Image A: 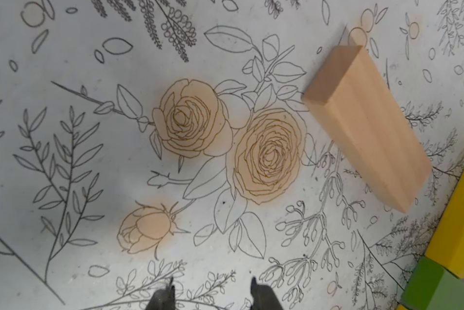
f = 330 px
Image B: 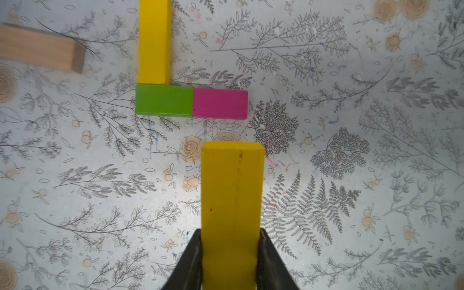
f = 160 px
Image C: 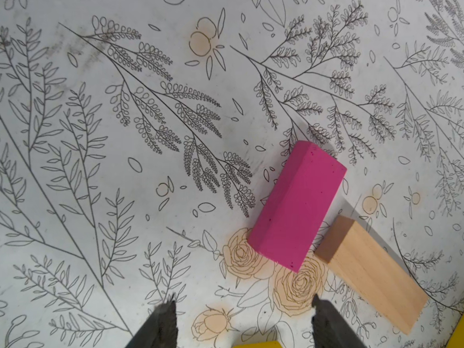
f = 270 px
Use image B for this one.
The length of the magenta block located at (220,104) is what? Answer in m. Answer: 0.060
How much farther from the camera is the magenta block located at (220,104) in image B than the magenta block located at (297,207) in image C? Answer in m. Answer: 0.037
